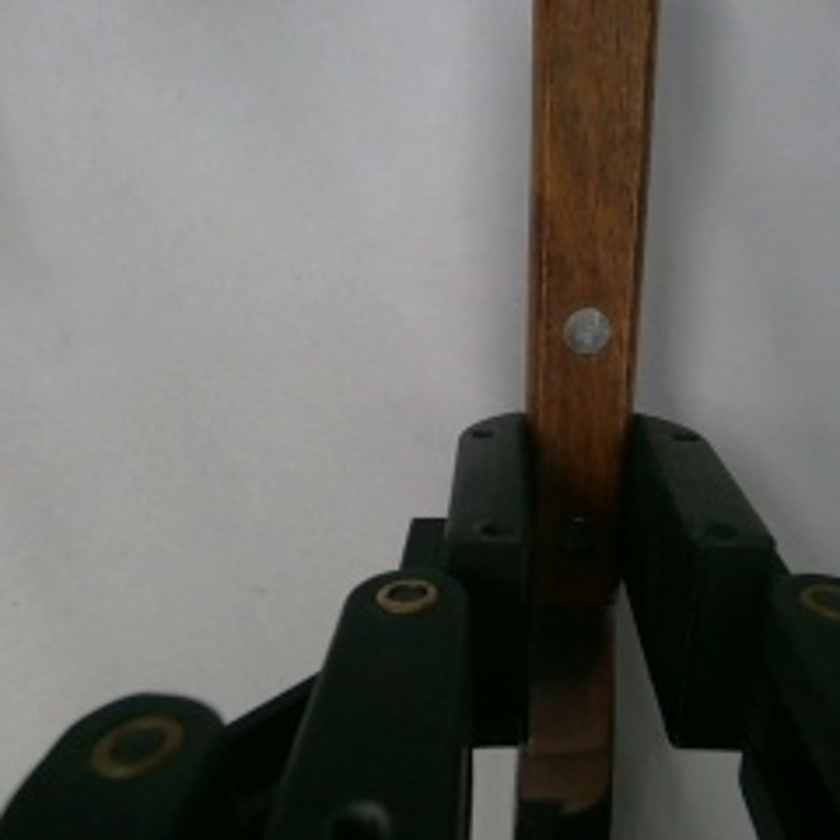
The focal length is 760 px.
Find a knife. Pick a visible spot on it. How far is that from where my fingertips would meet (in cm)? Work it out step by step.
Where the fingertips would meet: pixel (560, 464), depth ~ 11.2 cm
Knife: pixel (586, 264), depth ~ 8.5 cm
Forward = object depth - fingertip depth = 8.5 - 11.2 = -2.7 cm
Right of the fingertips ~ 0.1 cm
Down from the fingertips ~ -2.4 cm
Distance = sqrt(forward**2 + right**2 + down**2) = sqrt((-2.7)**2 + 0.1**2 + (-2.4)**2) = 3.6 cm
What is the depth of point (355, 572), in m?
0.119
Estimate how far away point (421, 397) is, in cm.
11.9
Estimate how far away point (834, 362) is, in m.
0.114
